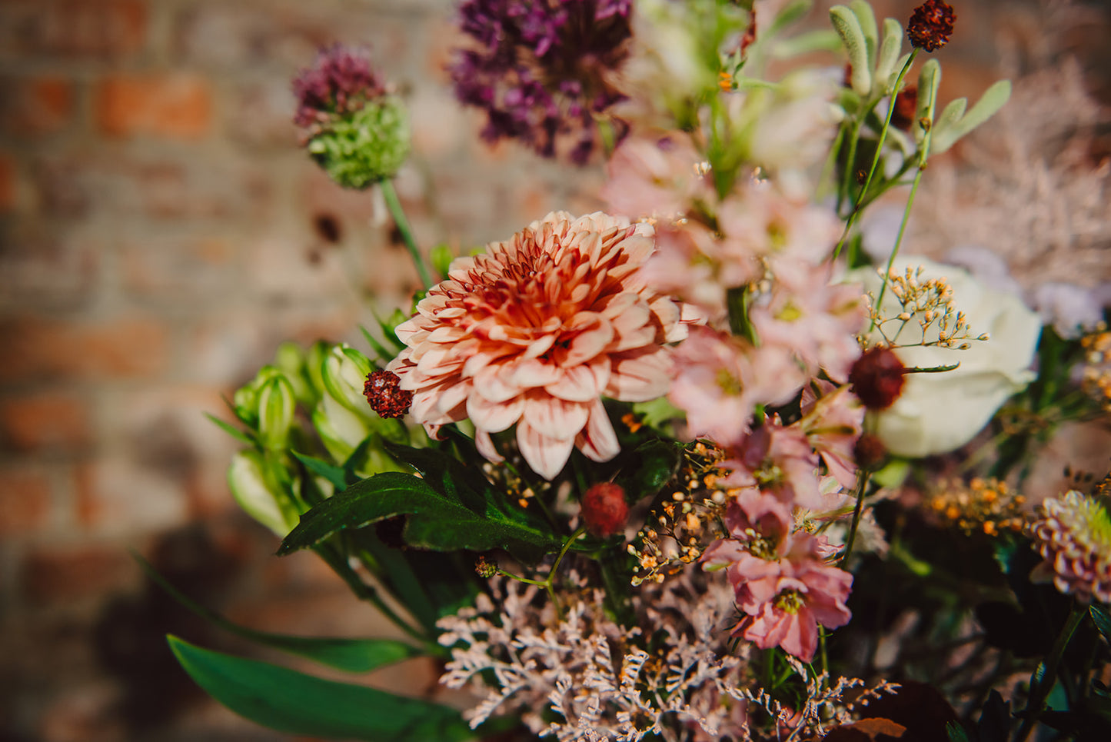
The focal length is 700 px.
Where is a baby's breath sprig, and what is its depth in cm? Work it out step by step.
Location: (921, 312)
Endpoints: (869, 292), (986, 339)
Size in the image = sqrt((986 - 869)^2 + (339 - 292)^2) = 126 px
Actual size ≈ 4.3 cm
Depth = focal length * actual size / size in the image = 700 * 4.3 / 126 = 23.9 cm
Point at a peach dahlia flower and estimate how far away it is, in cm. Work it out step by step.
Location: (541, 337)
Endpoints: (410, 409), (646, 287)
Size in the image = sqrt((646 - 410)^2 + (409 - 287)^2) = 266 px
Actual size ≈ 7.9 cm
Depth = focal length * actual size / size in the image = 700 * 7.9 / 266 = 20.8 cm
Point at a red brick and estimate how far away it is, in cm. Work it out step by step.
Location: (77, 573)
Endpoints: (20, 577), (138, 567)
Size in the image = sqrt((138 - 20)^2 + (577 - 567)^2) = 118 px
Actual size ≈ 8.4 cm
Depth = focal length * actual size / size in the image = 700 * 8.4 / 118 = 49.8 cm
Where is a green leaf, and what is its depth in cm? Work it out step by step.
Location: (422, 519)
Endpoints: (307, 512), (558, 541)
Size in the image = sqrt((558 - 307)^2 + (541 - 512)^2) = 253 px
Actual size ≈ 7.4 cm
Depth = focal length * actual size / size in the image = 700 * 7.4 / 253 = 20.5 cm
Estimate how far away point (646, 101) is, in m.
0.184
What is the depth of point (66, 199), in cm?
47.7
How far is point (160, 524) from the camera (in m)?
0.510
